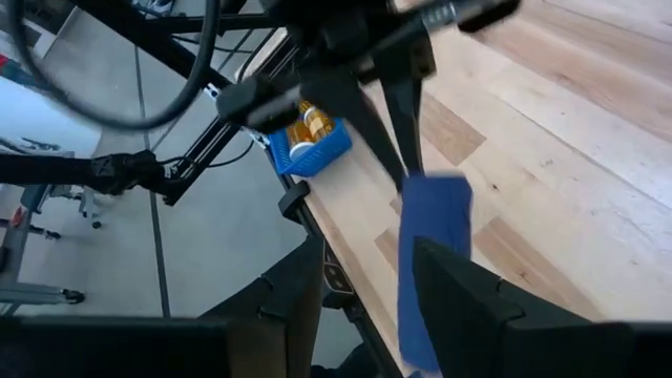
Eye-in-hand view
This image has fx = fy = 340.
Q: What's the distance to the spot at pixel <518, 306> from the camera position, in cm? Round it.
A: That's 6 cm.
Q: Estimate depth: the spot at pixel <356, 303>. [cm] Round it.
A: About 41 cm from the camera.
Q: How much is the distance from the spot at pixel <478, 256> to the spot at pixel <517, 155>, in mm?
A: Looks like 116 mm.
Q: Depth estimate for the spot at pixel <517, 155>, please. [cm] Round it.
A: 36 cm.
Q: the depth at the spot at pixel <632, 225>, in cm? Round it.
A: 28 cm, roughly.
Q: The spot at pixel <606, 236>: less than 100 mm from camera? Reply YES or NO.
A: NO
